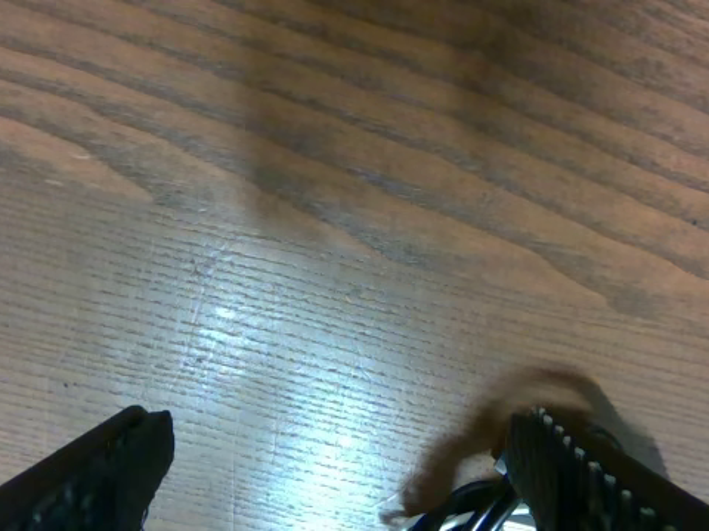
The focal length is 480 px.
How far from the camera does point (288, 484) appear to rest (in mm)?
189

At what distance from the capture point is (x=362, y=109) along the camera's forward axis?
5.93 inches

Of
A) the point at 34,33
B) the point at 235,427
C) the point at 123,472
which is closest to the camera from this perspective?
the point at 123,472

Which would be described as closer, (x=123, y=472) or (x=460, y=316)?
(x=123, y=472)

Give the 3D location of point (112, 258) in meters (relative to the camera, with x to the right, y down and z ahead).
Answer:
(-0.082, -0.002, 0.160)

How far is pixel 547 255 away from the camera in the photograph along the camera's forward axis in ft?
0.55

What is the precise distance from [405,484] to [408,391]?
4.2 cm

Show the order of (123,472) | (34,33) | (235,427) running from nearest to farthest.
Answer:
1. (123,472)
2. (34,33)
3. (235,427)

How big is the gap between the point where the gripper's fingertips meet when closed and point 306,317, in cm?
7.7

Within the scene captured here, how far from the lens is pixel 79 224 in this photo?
0.16 meters

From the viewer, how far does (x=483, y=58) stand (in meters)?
0.15

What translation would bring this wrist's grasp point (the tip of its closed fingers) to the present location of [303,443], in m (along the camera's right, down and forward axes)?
(-0.016, 0.035, 0.088)

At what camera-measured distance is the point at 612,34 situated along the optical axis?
5.82 inches

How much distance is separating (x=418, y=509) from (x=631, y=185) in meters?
0.15

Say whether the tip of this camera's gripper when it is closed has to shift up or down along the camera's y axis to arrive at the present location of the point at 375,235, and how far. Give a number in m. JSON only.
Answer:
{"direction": "up", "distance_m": 0.044}

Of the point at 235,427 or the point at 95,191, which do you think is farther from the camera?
the point at 235,427

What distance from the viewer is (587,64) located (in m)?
0.15

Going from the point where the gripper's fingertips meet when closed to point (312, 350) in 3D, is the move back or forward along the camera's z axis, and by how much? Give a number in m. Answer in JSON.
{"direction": "forward", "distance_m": 0.078}

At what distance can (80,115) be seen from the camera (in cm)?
14.7

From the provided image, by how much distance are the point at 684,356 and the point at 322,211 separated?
0.476 feet

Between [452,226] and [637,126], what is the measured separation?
6.7 cm

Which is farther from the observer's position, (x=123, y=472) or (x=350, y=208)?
(x=350, y=208)

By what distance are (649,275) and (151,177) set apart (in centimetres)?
17.3

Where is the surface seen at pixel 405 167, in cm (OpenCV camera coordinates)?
(1.6, -3.2, 15.6)

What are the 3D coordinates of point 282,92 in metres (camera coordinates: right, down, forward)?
(-0.022, -0.054, 0.148)

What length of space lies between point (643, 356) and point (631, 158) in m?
0.07

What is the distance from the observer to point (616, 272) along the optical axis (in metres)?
0.17
